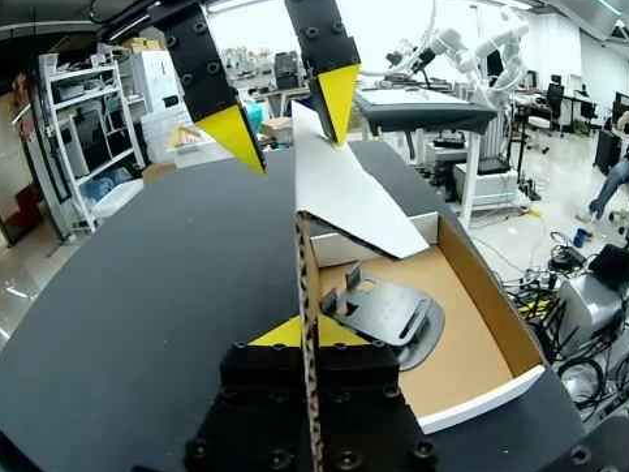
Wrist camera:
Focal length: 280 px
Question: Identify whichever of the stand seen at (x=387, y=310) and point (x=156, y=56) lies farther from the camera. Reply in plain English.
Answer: Point (x=156, y=56) sits farther back.

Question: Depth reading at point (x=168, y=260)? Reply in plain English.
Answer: It's roughly 13.4 in from the lens.

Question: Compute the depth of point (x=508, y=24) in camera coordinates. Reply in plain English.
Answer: It's 32.6 in away.

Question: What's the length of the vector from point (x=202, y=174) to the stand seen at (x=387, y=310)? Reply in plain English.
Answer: About 23.8 in apart.

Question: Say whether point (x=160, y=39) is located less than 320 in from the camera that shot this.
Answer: Yes

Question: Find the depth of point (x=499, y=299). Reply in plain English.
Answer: 6.6 in from the camera.

